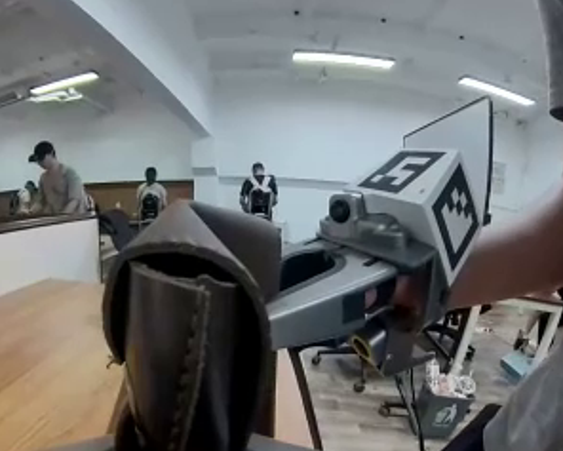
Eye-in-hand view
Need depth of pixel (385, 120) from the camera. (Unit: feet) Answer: Roughly 15ft from the viewpoint.
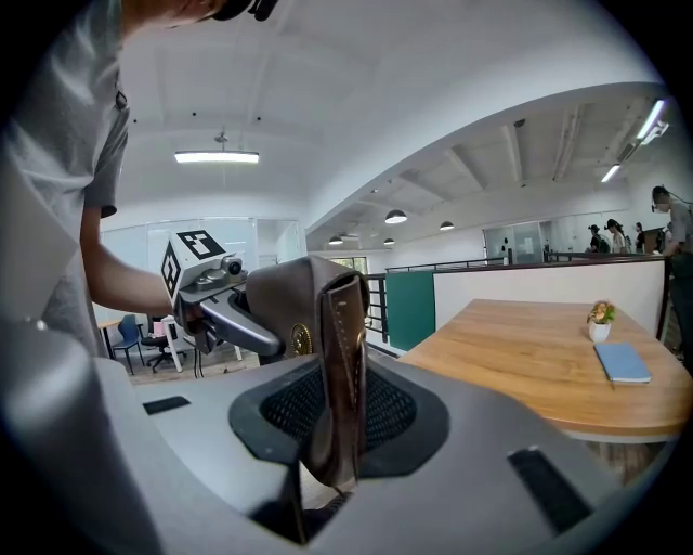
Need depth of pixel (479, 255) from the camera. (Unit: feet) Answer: Roughly 17ft from the viewpoint.
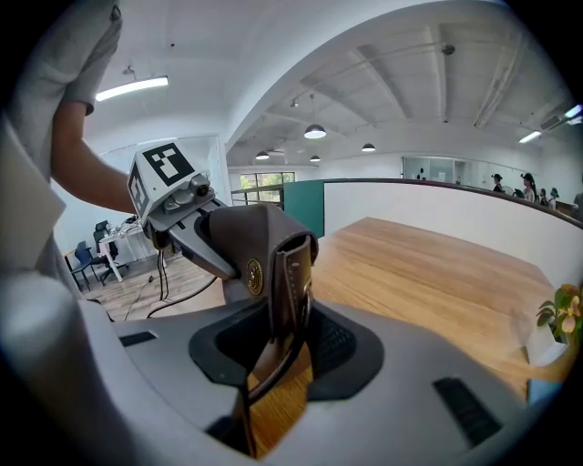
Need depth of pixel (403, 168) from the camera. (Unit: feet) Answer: Roughly 14ft from the viewpoint.
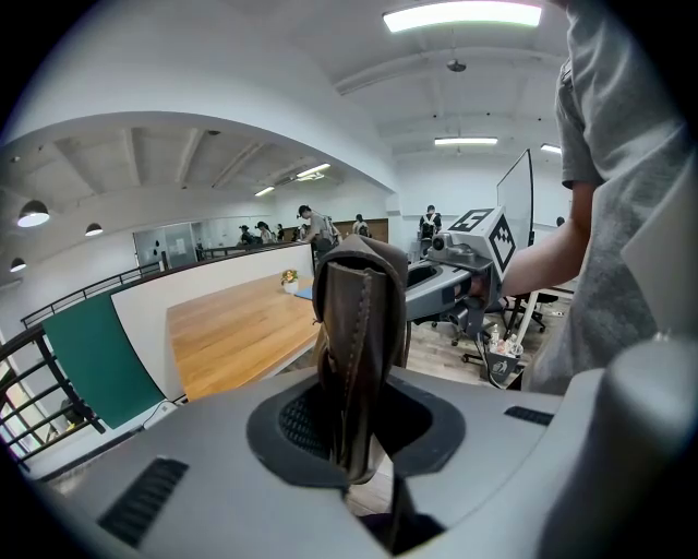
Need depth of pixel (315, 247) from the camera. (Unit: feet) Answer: Roughly 6ft from the viewpoint.
